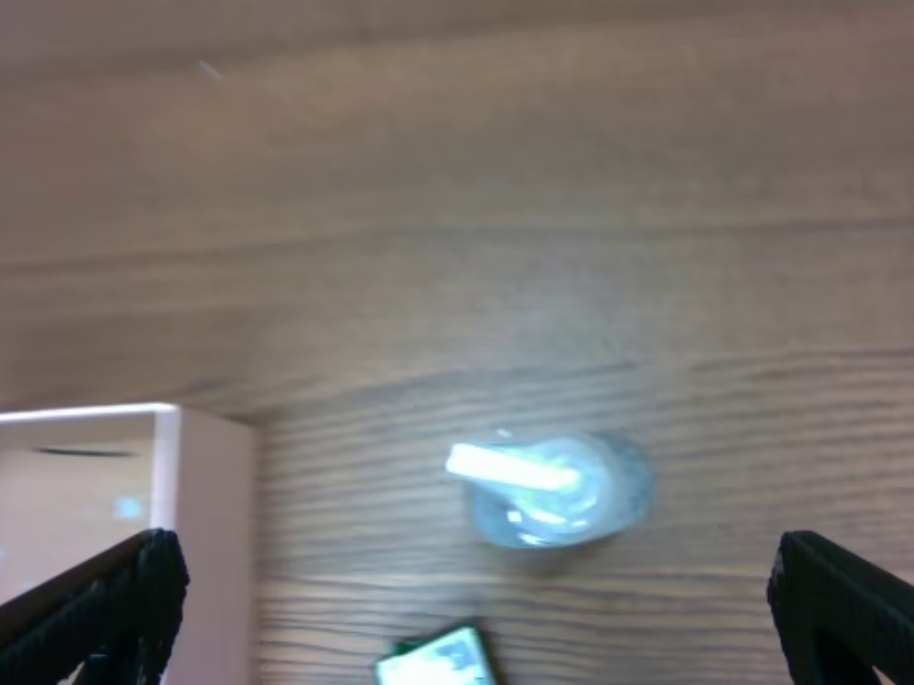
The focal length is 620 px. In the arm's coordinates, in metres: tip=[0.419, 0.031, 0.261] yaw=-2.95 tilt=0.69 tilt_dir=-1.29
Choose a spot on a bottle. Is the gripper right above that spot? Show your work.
Bottle: at (560, 488)
Where the gripper would land: (502, 518)
Gap right in the image: about 0.022 m
Gap up in the image: about 0.014 m
Image right, in the arm's axes = (cos(yaw), sin(yaw)) = (cos(-2.95), sin(-2.95)) = (-0.982, -0.190)
Image up, in the arm's axes = (-sin(yaw), cos(yaw)) = (0.190, -0.982)
Move = gap right * image right + gap up * image up = 0.022 * (-0.982, -0.190) + 0.014 * (0.190, -0.982) = (-0.019, -0.018) m
New position = tip + move = (0.419, 0.031) + (-0.019, -0.018) = (0.400, 0.013) m
Length of the move = sqrt((-0.019)^2 + (-0.018)^2) = 0.026 m
Lined up (within 0.02 m)? 0.026 >= 0.02, so no
